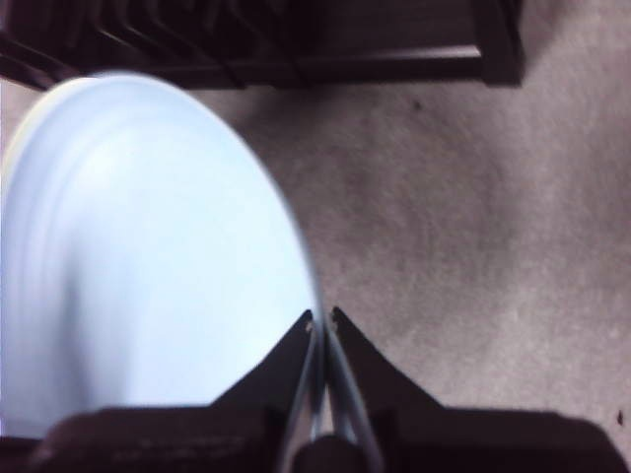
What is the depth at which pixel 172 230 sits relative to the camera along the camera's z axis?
0.635 ft

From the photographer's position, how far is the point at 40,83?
0.362m

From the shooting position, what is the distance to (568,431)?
55mm

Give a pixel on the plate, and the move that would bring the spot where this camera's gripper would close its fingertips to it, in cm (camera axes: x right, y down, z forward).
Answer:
(139, 267), offset (-8.5, -1.1, 7.3)

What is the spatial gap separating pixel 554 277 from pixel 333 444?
16.2 cm

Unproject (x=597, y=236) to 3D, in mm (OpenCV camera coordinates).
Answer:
(119, 1, 194)

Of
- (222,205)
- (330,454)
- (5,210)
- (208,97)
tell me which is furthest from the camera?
(208,97)

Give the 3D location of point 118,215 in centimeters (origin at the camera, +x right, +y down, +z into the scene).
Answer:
(-9.6, -0.9, 21.0)

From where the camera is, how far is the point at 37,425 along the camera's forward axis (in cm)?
23.2

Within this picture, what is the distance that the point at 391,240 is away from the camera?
239 millimetres

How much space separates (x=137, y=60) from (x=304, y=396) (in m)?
0.293

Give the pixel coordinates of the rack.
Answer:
(394, 60)

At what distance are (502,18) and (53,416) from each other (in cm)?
27.5

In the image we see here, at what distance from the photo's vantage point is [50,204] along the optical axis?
0.226 m

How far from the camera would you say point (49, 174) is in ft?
0.723

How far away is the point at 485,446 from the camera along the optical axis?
0.174ft

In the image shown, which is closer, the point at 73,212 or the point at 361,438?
the point at 361,438

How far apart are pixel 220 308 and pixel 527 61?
0.599 ft

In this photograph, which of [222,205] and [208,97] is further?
[208,97]
